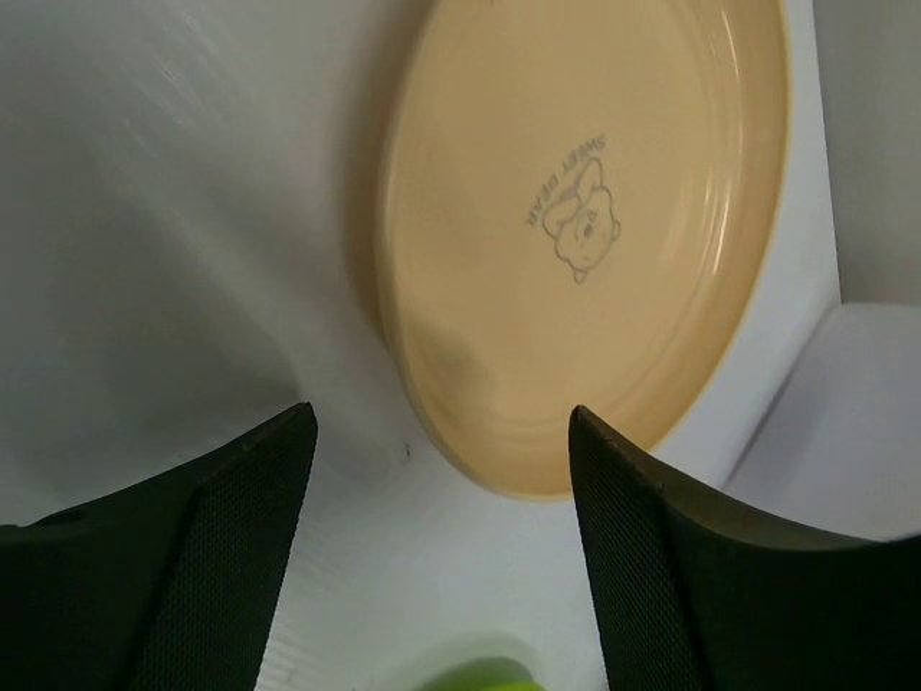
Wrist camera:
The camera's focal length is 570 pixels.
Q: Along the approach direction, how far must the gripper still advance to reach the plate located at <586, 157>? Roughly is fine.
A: 10 cm
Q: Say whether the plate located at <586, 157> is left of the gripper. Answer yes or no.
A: No
